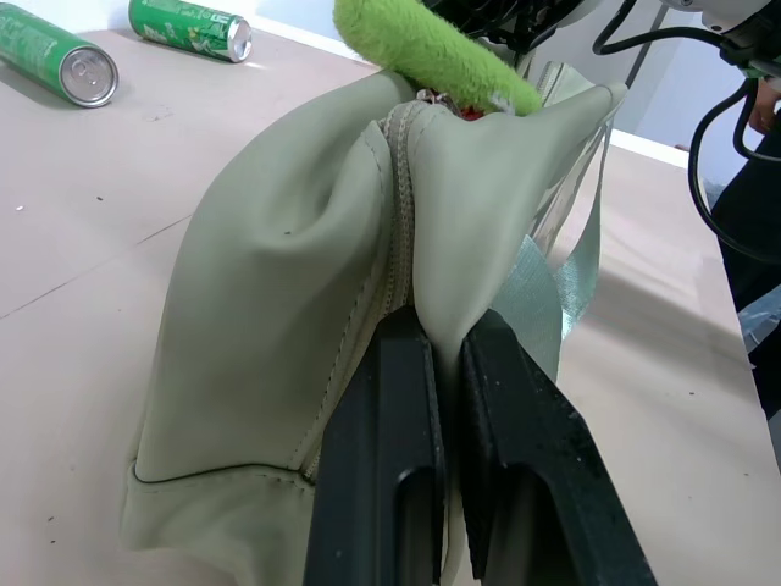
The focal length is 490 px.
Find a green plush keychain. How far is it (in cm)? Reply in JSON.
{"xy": [399, 36], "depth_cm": 12.4}
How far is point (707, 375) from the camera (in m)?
0.305
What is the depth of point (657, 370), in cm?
29.9
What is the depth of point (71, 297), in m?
0.250
